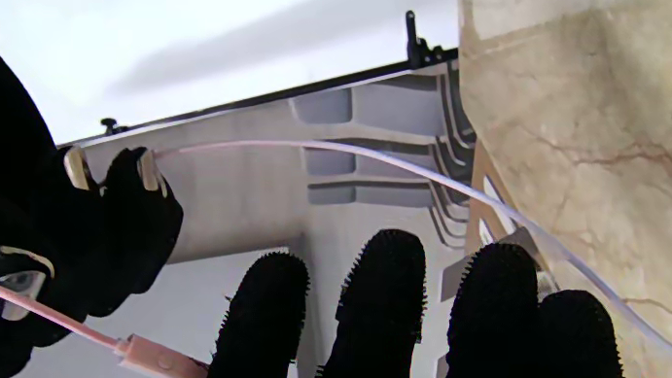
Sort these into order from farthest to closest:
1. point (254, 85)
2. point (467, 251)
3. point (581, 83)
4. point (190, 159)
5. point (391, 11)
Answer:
point (254, 85), point (391, 11), point (190, 159), point (467, 251), point (581, 83)

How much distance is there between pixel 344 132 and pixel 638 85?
60.0 centimetres

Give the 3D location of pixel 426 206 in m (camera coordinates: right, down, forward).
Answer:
(0.133, 0.029, 0.806)

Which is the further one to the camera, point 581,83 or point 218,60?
point 218,60

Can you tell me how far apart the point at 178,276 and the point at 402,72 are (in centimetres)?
49.0

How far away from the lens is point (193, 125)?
0.952m

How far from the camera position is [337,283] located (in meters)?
0.695

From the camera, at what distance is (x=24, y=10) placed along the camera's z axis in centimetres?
149.9

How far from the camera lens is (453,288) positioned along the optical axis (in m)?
0.662

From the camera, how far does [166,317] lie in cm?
68.7

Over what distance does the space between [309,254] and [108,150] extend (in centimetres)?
45.6

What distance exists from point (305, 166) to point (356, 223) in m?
0.170

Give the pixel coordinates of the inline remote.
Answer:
[161,360]

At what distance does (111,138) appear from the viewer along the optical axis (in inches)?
37.78

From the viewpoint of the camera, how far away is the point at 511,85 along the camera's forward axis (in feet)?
2.031

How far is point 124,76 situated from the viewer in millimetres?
1649

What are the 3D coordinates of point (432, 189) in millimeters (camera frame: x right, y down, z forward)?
(147, 3, 838)

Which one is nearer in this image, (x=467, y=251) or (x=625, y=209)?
(x=625, y=209)
